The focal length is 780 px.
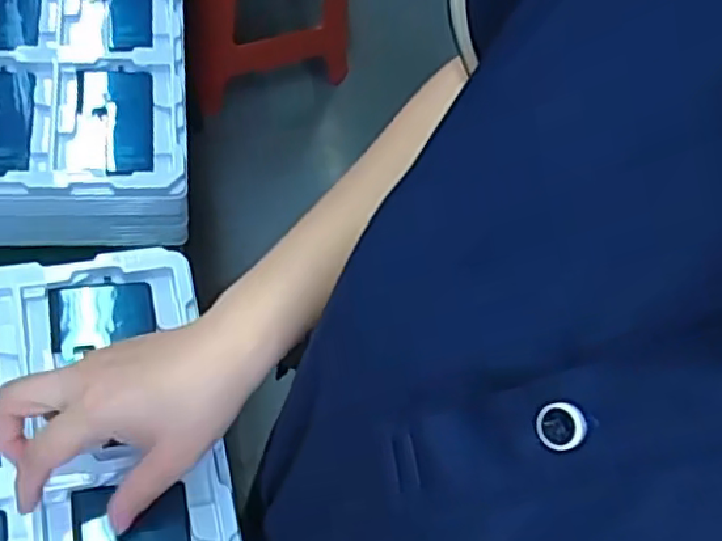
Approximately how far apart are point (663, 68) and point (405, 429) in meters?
0.12

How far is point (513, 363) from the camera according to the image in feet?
0.69

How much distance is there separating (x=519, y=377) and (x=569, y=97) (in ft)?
0.26

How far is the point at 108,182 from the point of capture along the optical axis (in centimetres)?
62.2

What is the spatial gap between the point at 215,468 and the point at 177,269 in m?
0.14

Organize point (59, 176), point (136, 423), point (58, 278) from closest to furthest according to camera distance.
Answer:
1. point (136, 423)
2. point (58, 278)
3. point (59, 176)

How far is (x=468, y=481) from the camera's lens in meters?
0.21

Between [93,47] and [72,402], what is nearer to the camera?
[72,402]

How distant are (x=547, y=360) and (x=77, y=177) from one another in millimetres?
506

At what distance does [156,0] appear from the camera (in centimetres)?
73.4

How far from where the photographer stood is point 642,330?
190mm

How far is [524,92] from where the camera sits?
24.0 cm

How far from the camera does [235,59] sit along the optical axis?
1514 mm

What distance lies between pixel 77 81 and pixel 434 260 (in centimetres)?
52.9

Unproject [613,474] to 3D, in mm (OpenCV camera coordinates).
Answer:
(58, 48, 188)

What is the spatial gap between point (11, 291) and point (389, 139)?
0.25 m

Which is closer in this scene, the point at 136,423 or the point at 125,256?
the point at 136,423

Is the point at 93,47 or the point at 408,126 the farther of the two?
the point at 93,47

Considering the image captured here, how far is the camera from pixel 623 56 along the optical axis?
0.22 metres

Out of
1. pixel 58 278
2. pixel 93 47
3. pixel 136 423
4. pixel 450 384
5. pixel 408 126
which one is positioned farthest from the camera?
pixel 93 47

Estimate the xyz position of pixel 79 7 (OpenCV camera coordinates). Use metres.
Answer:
(-0.257, -0.239, 0.706)

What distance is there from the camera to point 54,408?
36.9 cm

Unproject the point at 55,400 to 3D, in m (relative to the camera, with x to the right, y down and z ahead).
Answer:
(-0.153, 0.064, 0.368)
